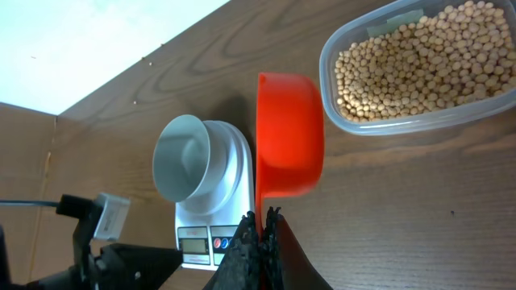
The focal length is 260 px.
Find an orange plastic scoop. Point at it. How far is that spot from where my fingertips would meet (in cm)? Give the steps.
Where the fingertips would meet: pixel (255, 239), depth ≈ 9.5 cm
Orange plastic scoop: pixel (289, 105), depth ≈ 9.7 cm
Ahead = object depth - fingertip depth = 9.7 - 9.5 = 0.2 cm
Right of the fingertips ≈ 1.3 cm
Down from the fingertips ≈ -4.9 cm
Straight-line distance = √(ahead² + right² + down²) = √(0.2² + 1.3² + (-4.9)²) = 5.1 cm
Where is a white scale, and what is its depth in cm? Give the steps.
Position in the image: (210, 213)
Edges: (194, 268), (240, 131)
Size in the image = √((240 - 194)² + (268 - 131)²) = 145 px
True size ≈ 21.8 cm
Depth = focal length · true size / size in the image = 260 · 21.8 / 145 = 39.1 cm
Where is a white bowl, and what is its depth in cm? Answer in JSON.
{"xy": [189, 160], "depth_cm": 40.6}
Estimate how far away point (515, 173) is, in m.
0.22
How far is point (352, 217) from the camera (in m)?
0.29
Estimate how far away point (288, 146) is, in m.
0.09
